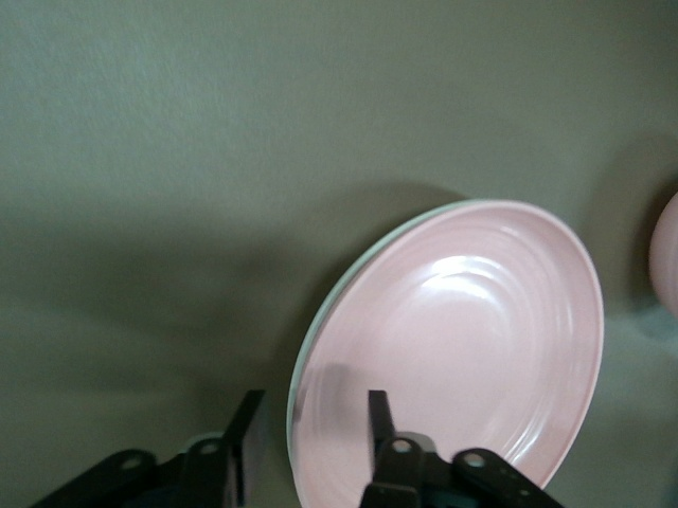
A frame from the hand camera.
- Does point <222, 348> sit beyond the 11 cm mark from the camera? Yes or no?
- yes
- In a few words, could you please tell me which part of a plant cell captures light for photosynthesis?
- The chloroplast
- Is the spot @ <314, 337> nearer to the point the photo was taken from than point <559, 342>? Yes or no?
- yes
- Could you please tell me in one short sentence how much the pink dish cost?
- I'm afraid the photo can't show what it cost.
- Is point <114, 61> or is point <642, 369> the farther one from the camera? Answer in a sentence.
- As for point <114, 61> and point <642, 369>, the farther away is point <642, 369>.
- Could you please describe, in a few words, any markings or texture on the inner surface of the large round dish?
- Faint concentric rings, glossy finish
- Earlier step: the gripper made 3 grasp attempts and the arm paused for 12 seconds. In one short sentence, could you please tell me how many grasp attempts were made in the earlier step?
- The gripper made 3 grasp attempts.
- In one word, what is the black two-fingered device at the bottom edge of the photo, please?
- Gripper
